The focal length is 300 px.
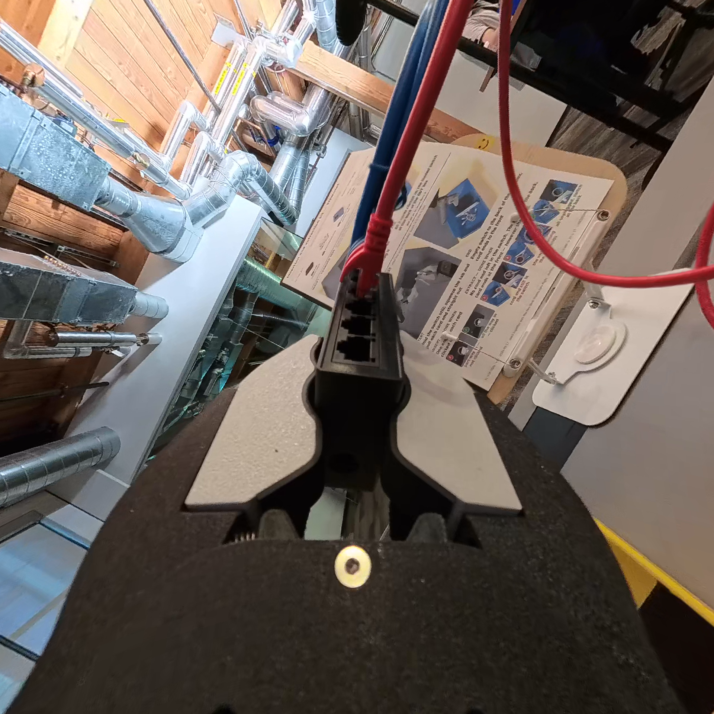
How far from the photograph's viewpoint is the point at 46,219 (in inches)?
84.80

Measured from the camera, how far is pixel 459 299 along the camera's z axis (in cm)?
39.7

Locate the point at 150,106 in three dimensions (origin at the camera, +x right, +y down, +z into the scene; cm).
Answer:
(-167.5, -202.8, 242.5)

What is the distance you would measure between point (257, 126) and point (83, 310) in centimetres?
235.6

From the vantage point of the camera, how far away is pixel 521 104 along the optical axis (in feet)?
13.881

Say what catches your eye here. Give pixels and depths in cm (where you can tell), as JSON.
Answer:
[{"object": "instruction board", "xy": [483, 251], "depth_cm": 39.3}, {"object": "blue cord", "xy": [382, 154]}, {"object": "black switch", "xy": [359, 347], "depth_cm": 9.5}]

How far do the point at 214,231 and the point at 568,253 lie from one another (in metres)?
2.996

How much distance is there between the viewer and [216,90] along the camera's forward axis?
8.129 ft

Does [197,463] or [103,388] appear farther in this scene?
[103,388]

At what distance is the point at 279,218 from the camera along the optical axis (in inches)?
130.95

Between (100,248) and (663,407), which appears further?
(100,248)

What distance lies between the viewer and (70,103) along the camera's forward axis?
1.430 metres

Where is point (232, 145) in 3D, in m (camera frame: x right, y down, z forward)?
(-1.332, -2.270, 3.216)

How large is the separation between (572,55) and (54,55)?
9.527ft

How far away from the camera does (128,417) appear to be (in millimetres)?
2845

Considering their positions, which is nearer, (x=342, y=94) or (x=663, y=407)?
(x=663, y=407)

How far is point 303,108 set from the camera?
2.937 m

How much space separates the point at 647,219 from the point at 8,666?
3530mm
